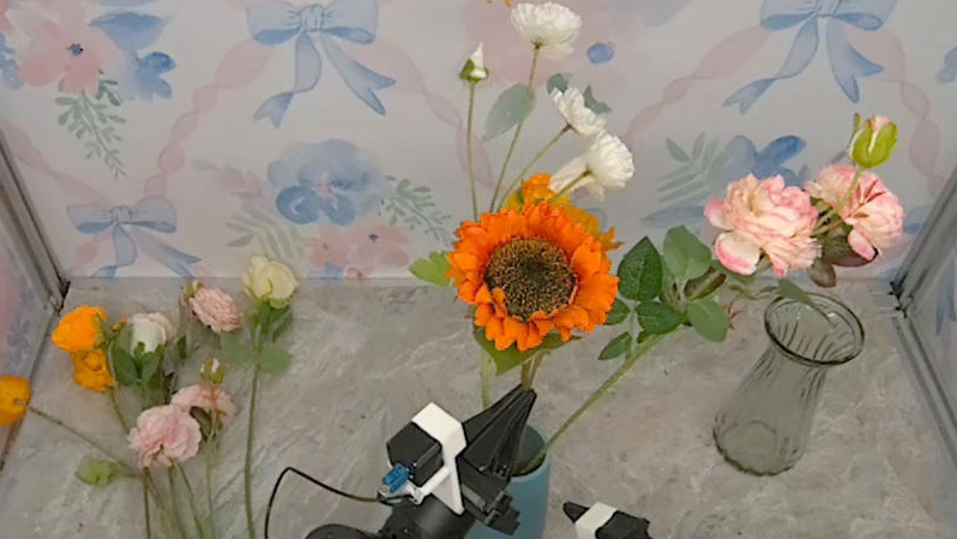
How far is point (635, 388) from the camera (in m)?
1.127
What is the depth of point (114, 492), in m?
1.027
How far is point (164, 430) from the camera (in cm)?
97.5
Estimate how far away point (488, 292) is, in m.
0.554
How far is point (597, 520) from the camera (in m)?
0.681
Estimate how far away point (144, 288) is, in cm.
123.1
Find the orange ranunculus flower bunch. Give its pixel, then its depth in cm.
(78, 329), 111.3 cm
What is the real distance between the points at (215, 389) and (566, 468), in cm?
42.6
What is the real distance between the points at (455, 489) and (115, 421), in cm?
58.5
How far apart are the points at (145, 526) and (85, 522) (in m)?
0.078
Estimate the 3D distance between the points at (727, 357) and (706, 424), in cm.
11.7
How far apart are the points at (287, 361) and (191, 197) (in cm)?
24.7
